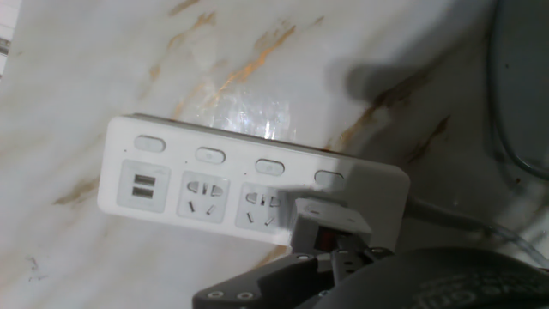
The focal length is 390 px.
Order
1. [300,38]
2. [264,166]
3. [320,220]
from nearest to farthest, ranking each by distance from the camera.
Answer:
[320,220] → [264,166] → [300,38]

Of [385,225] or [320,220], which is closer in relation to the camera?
[320,220]

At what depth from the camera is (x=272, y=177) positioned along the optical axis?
0.887 feet

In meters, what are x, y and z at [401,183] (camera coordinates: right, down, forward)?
(0.085, 0.019, 0.273)

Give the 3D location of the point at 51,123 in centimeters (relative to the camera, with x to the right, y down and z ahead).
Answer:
(-17.5, -2.5, 29.9)

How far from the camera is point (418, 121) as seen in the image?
0.30 metres

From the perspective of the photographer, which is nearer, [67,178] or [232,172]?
[232,172]

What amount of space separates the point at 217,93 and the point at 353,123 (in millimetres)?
107

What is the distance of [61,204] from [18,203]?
0.113 feet

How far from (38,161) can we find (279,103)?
192mm

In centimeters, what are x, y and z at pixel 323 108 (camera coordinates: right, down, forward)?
(3.3, -3.6, 29.6)

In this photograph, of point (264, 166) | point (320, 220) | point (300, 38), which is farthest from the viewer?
point (300, 38)

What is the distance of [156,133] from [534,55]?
0.28 meters

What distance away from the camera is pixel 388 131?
29.8cm

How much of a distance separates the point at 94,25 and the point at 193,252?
0.19 meters

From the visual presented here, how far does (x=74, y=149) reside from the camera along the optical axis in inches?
11.84

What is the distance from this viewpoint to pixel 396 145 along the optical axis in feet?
0.98

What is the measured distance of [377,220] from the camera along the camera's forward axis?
0.28m

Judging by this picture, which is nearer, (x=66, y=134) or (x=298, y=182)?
(x=298, y=182)

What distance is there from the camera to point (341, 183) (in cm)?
27.1

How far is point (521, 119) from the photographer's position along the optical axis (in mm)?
296

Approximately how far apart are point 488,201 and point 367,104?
0.400ft

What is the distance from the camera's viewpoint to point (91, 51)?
292 millimetres
